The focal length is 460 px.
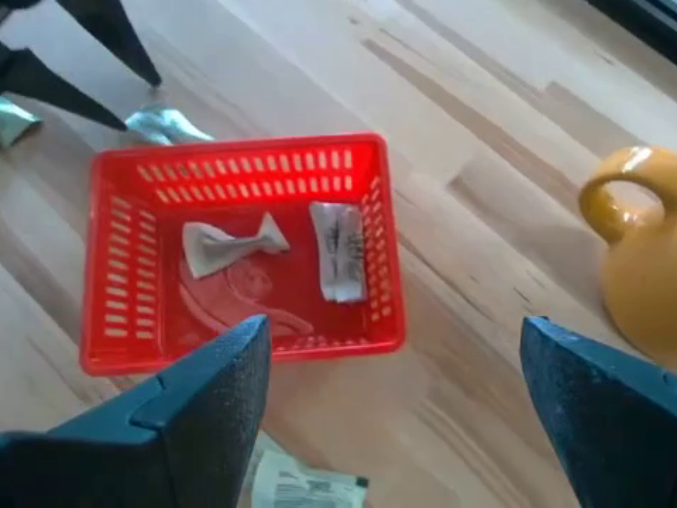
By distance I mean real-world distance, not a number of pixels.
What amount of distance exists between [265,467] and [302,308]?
0.09 meters

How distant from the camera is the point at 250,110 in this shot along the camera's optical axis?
0.31m

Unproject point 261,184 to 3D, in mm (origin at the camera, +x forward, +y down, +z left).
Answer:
(270, -41, 44)

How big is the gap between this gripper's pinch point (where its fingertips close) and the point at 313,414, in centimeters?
17.2

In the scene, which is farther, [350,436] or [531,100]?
[531,100]

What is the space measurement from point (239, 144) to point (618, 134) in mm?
247

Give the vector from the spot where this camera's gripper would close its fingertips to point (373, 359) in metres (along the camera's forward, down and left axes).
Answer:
(0.160, 0.043, -0.005)

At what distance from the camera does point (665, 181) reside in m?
0.21

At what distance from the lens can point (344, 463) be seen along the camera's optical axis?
0.838 feet

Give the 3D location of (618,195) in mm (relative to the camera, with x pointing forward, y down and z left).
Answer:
(287, -38, -181)

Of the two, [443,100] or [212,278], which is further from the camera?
[443,100]

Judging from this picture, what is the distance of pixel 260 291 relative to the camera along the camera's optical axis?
0.28 metres

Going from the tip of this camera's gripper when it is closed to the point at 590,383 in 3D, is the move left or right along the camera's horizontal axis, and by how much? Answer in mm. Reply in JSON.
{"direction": "right", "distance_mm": 28}

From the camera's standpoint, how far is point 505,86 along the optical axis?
30.9 cm

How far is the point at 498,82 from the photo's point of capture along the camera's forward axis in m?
0.31

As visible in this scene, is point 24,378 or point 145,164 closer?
point 145,164

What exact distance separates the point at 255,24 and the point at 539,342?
0.31 meters

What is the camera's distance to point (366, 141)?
0.24 metres

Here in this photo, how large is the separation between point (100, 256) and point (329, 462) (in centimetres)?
16.3

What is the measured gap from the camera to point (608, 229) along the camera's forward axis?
0.847 ft

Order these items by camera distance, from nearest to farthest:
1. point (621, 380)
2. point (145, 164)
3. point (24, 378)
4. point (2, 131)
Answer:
point (621, 380)
point (145, 164)
point (24, 378)
point (2, 131)

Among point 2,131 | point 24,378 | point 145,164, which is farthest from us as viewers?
point 2,131

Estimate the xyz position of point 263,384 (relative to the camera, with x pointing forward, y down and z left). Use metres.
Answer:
(0.100, 0.028, 0.016)

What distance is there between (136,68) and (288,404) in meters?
0.23

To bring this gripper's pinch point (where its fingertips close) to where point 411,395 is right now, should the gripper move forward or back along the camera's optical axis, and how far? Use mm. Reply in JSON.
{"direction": "forward", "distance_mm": 155}

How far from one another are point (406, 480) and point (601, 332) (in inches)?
5.69

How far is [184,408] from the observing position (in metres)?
0.07
